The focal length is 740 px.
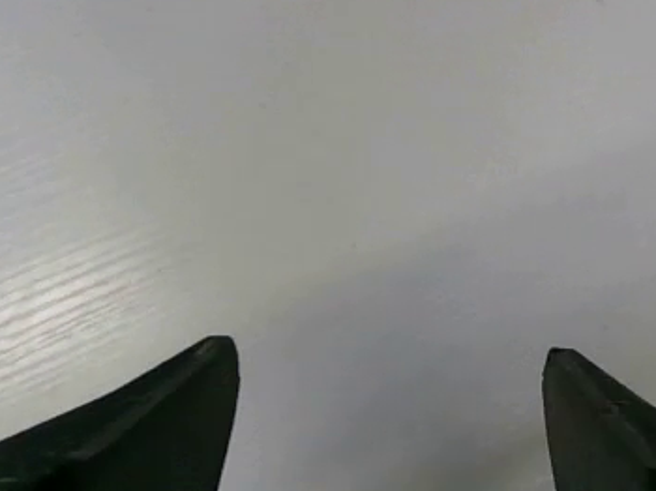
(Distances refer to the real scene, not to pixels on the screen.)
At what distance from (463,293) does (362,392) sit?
0.06 m

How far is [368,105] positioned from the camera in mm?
306

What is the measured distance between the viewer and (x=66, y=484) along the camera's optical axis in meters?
0.08

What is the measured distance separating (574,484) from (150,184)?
211 millimetres

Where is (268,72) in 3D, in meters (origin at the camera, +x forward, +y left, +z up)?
(0.300, 0.023, 0.068)

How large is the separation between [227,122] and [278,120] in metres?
0.02

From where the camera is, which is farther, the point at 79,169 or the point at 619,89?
the point at 619,89

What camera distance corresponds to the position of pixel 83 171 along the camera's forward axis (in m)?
0.28

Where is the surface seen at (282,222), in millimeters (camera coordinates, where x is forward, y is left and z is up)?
(295, 17, 9)

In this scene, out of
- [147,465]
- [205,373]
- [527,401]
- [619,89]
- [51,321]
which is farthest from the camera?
[619,89]

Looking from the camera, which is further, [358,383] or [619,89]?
[619,89]

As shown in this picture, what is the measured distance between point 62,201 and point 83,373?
0.06 metres

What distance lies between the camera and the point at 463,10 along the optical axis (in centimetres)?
31.8

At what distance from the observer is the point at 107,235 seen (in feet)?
0.93

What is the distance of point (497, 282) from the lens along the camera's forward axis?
30.7 centimetres

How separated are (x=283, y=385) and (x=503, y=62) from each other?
16.6 cm

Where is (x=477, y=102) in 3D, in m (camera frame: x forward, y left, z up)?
(0.315, -0.064, 0.062)

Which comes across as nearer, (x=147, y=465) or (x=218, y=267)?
(x=147, y=465)

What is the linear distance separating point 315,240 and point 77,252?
0.287 feet

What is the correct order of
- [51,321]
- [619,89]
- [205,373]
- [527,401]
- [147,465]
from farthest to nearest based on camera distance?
[619,89] → [527,401] → [51,321] → [205,373] → [147,465]

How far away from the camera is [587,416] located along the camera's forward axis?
0.355ft

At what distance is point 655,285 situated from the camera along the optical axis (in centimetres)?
32.0

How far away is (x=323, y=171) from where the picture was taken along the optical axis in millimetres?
300
